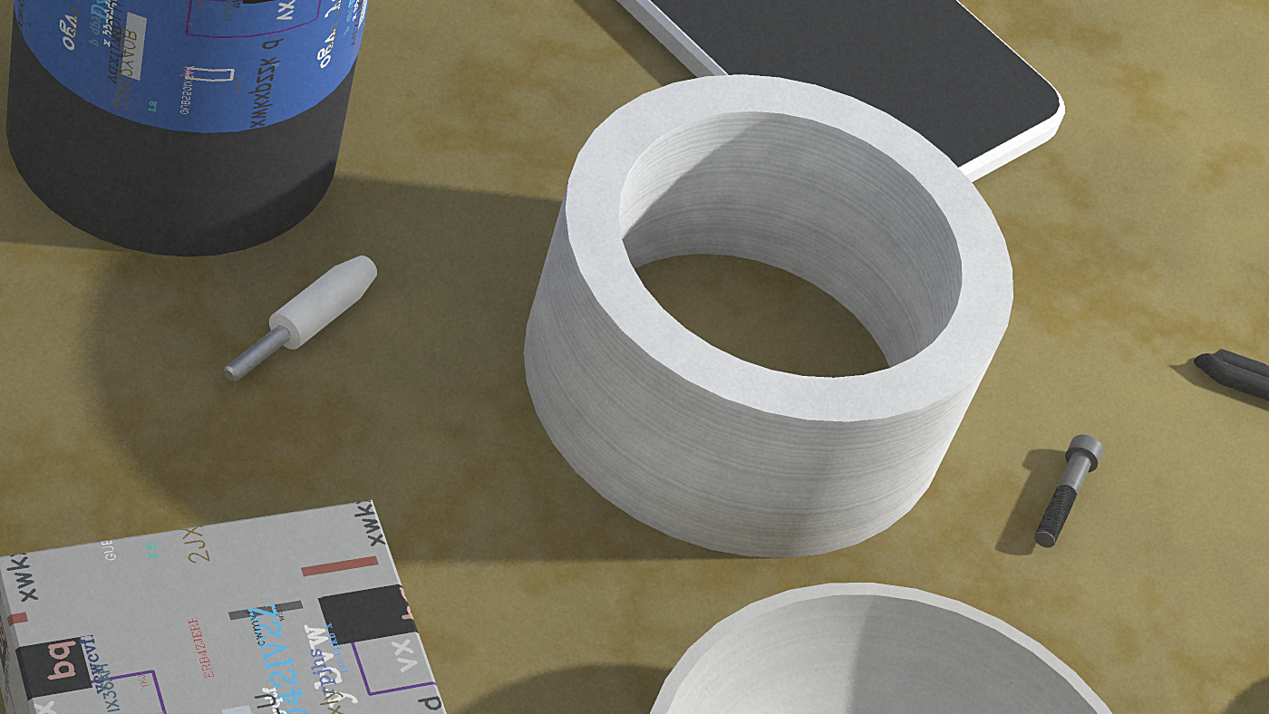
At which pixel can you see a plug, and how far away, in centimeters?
(308, 313), 60.0 centimeters

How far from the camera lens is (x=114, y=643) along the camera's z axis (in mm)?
515

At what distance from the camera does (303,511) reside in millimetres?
543

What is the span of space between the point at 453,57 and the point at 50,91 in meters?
0.117

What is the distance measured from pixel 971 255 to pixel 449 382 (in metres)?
0.118

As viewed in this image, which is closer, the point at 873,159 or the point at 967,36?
the point at 873,159

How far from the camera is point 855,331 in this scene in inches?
25.35

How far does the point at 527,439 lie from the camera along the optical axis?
0.602 m

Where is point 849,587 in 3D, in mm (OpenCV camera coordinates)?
(44, 47, 562)

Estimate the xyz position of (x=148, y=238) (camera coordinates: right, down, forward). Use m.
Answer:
(-0.107, -0.026, 0.609)

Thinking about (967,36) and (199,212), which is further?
(967,36)

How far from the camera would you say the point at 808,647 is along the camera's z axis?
1.847ft

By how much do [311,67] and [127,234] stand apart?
0.060 meters

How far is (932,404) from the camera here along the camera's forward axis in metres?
0.570

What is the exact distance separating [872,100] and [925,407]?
137mm

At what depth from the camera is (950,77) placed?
2.282 feet

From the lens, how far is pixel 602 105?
674mm

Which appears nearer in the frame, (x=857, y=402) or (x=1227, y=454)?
(x=857, y=402)
